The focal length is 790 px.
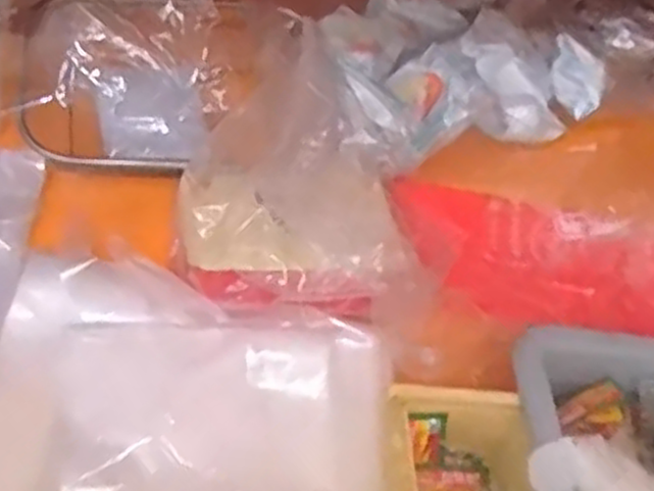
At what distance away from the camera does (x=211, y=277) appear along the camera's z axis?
0.60m

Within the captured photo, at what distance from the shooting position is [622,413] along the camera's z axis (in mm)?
630

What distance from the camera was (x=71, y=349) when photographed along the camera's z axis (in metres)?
0.57

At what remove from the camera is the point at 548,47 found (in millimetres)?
872

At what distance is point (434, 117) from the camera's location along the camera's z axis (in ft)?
2.53

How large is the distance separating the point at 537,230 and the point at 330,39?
278 mm

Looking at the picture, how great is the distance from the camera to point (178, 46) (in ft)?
2.38

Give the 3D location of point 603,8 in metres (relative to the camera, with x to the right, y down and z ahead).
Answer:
(0.304, -0.267, 0.929)

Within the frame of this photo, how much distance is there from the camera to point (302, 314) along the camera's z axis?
0.63m

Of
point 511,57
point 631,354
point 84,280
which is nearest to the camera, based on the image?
point 84,280

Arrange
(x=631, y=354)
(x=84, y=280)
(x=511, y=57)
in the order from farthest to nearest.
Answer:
(x=511, y=57)
(x=631, y=354)
(x=84, y=280)

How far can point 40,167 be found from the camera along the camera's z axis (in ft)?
2.16

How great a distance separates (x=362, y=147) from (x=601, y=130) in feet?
1.31

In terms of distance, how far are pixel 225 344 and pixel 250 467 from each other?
0.10 metres

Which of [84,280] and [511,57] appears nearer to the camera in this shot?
[84,280]

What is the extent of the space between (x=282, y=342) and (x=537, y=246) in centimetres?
28.6

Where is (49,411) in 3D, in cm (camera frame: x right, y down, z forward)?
(-19.7, 11.8, 54.4)

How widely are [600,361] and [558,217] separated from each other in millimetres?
174

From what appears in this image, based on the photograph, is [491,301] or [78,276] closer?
[78,276]

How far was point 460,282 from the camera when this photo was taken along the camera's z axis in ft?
2.20

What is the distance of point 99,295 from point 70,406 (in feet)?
0.29

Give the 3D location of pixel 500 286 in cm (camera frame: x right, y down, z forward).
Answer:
(13.8, 3.2, 67.8)

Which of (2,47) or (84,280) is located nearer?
(84,280)
